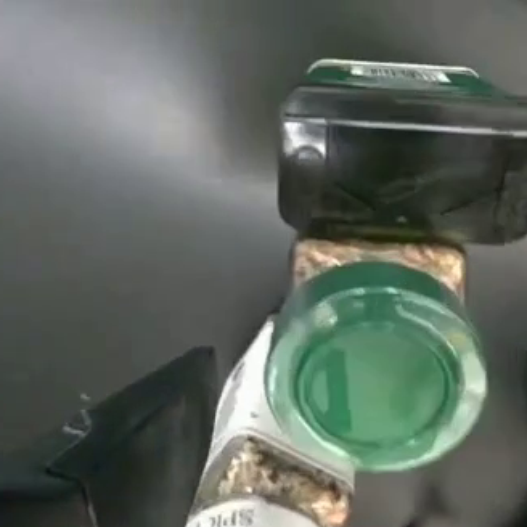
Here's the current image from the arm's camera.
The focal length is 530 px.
<question>Trimming a strip off just one side edge, which side, left or right, would you crop to cut out the white-labelled jar at (265, 505) but keep the green-lidded jar at (378, 371)?
A: left
B: right</question>
<answer>A: left</answer>
<question>Ranking the objects by how close they appear to the image's bottom edge, closest first, does the white-labelled jar at (265, 505) rank above the green-lidded jar at (378, 371)?
A: yes
B: no</question>
<answer>A: yes</answer>
<question>If the image is rotated 180 degrees, which side of the green-lidded jar at (378, 371) does the white-labelled jar at (265, 505) end up on: left or right?
A: left
B: right</question>
<answer>B: right</answer>
